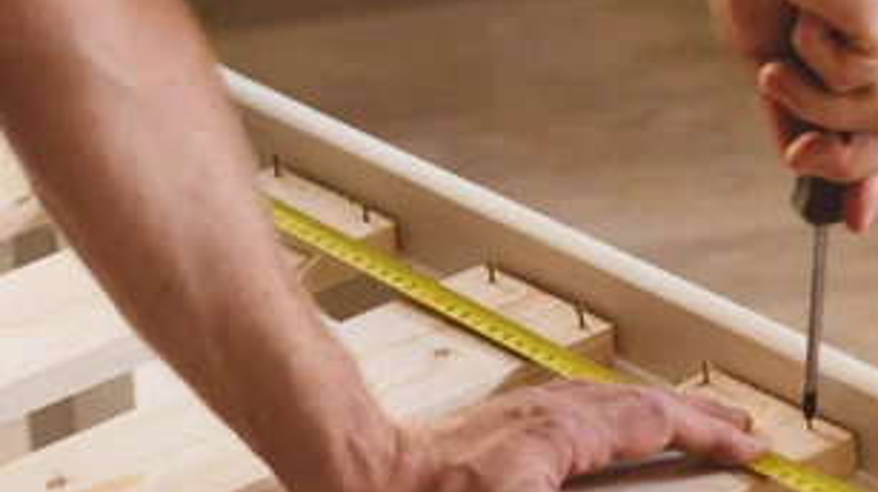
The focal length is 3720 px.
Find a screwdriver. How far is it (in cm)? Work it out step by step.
Position in the image: (822, 221)
Edge pixels: (810, 421), (822, 181)
Apparent size = √((822 − 810)² + (421 − 181)²) = 240 px
Physical size ≈ 10.7 cm
Distance = focal length × physical size ÷ apparent size = 3720 × 10.7 ÷ 240 = 165.8 cm
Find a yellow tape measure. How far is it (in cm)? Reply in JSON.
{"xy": [539, 347], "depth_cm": 179.4}
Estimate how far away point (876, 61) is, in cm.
159.8
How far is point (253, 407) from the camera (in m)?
1.61
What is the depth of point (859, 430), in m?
1.72
